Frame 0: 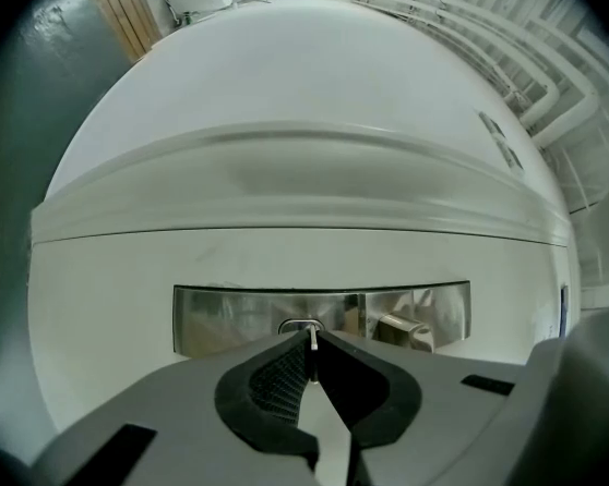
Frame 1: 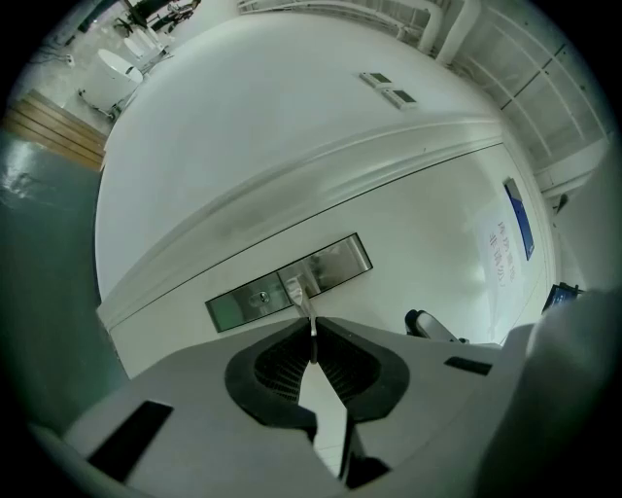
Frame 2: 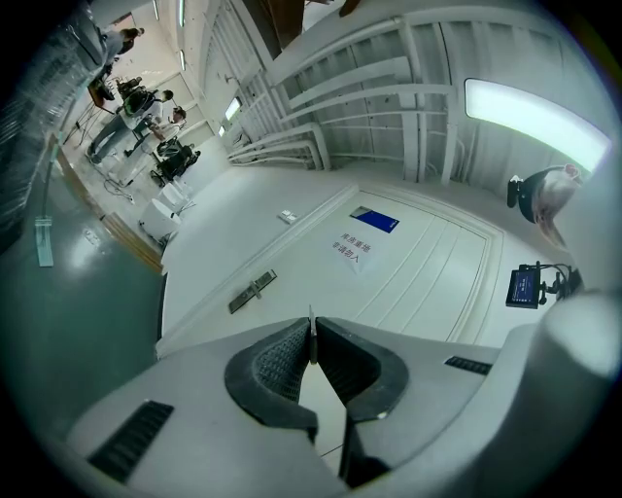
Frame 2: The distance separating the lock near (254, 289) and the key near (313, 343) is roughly 73.7 centimeters.
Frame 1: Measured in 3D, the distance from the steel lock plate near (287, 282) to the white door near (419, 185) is 32.9 centimeters.
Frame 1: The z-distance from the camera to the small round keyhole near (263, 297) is 24.5 centimeters.
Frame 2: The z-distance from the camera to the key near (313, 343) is 9.5 centimeters.
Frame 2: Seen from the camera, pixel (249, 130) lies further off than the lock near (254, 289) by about 204.4 centimeters.
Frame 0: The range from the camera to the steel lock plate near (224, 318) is 12.9 centimeters.
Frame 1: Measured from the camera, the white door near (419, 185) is 25.6 centimeters away.
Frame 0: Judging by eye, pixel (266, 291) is 13.6 centimeters from the camera.
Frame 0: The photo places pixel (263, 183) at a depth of 15.3 centimeters.
